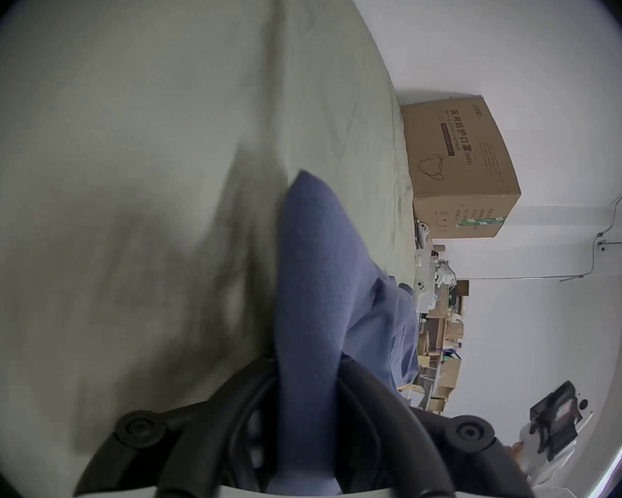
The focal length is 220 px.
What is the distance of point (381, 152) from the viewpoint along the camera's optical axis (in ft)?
1.16

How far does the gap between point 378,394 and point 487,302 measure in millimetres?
3483

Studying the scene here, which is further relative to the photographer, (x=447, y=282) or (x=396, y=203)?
(x=447, y=282)

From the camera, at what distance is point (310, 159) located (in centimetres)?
14.5

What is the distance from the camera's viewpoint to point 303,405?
0.231 ft

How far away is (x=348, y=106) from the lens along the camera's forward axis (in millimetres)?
219

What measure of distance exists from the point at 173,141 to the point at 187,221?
3.1 centimetres

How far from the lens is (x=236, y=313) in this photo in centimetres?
9.1

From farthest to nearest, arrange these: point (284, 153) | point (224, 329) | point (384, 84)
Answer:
1. point (384, 84)
2. point (284, 153)
3. point (224, 329)

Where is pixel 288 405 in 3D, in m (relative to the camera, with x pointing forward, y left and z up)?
(0.071, 0.009, -0.062)

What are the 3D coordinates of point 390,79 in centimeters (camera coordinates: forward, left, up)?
(77.6, -37.7, 80.5)

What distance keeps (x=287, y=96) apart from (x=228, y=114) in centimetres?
5.9

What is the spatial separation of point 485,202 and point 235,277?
39.38 inches

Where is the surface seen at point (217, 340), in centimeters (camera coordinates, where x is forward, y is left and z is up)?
(8.1, 4.0, -3.9)

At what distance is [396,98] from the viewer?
822 mm

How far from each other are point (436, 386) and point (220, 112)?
11.512 feet

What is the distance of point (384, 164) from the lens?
14.42 inches

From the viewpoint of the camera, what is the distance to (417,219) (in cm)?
99.2

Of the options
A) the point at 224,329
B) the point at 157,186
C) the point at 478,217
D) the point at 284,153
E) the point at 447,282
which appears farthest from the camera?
the point at 447,282

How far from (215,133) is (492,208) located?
1.06 meters

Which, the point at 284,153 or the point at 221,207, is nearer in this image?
the point at 221,207

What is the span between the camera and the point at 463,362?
91.44 inches

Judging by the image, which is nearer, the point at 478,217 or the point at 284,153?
the point at 284,153
